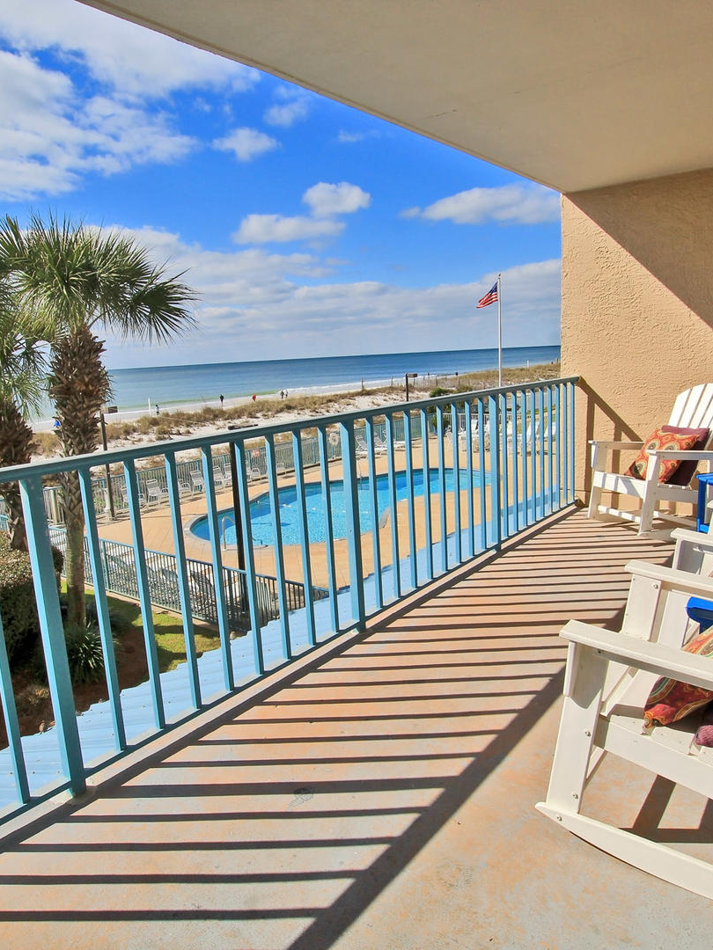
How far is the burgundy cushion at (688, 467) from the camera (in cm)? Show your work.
Edges: (684, 428), (684, 485)
Actual size ≈ 37.2 cm
Size in pixels = 485 − 428 = 57 px
Focal length ≈ 640 px
Depth = focal length × actual size / size in pixels = 640 × 37.2 / 57 = 417.7 cm
